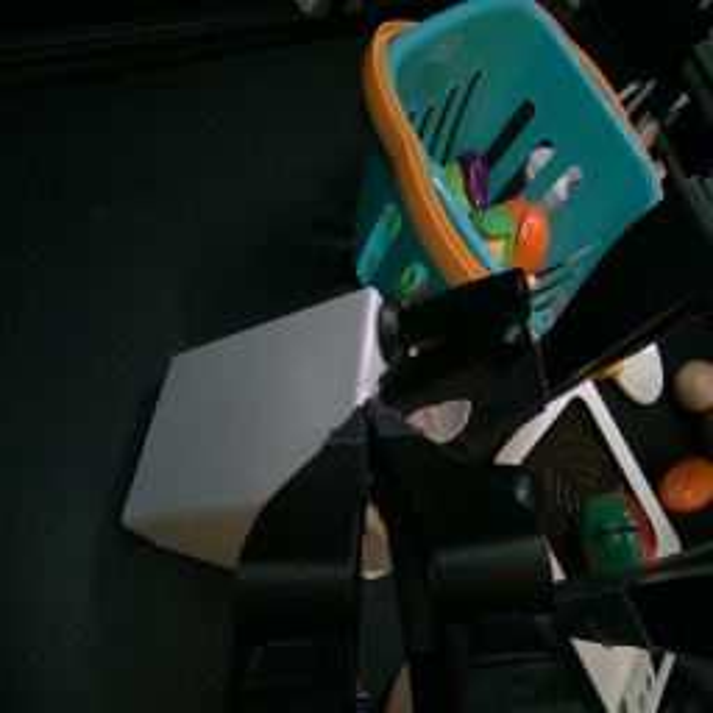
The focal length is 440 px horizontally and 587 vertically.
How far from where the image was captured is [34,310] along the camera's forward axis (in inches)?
10.45

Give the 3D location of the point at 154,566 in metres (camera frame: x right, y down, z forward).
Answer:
(-0.116, 0.089, 0.248)

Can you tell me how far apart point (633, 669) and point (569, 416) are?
0.494 ft

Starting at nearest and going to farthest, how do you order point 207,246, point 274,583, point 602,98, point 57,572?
point 274,583 → point 57,572 → point 207,246 → point 602,98

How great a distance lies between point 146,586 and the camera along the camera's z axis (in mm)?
243

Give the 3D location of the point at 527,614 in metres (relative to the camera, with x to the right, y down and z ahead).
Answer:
(0.028, 0.031, 0.071)

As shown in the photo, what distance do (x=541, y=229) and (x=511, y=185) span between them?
8.0cm

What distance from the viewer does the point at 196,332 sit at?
306 millimetres

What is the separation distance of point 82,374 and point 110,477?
53 millimetres

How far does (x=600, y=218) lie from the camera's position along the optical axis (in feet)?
1.452

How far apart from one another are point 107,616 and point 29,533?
53mm

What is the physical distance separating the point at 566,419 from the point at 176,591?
324mm

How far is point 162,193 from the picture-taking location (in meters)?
0.332

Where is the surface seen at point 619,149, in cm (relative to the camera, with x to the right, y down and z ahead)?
(25.9, -15.7, 42.8)

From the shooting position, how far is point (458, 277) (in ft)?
0.766

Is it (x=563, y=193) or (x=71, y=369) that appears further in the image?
(x=563, y=193)

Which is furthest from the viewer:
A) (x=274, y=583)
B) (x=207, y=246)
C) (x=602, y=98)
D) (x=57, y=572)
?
(x=602, y=98)

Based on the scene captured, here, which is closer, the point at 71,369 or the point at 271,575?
the point at 271,575

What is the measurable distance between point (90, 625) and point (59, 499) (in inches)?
2.13

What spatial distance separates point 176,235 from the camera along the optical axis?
0.325 metres

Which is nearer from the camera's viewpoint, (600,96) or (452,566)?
(452,566)

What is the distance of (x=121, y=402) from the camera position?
0.885 ft

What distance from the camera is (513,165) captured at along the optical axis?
0.503 meters
